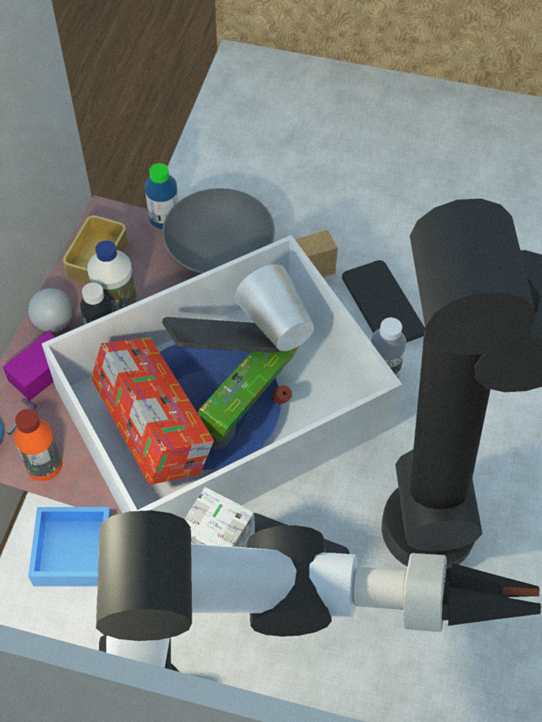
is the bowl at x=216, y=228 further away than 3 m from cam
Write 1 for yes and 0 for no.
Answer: 0
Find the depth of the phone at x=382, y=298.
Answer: Approximately 1.63 m
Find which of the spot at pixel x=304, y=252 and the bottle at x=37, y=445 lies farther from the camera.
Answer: The spot at pixel x=304, y=252
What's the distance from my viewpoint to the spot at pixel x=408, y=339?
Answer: Approximately 1.59 m
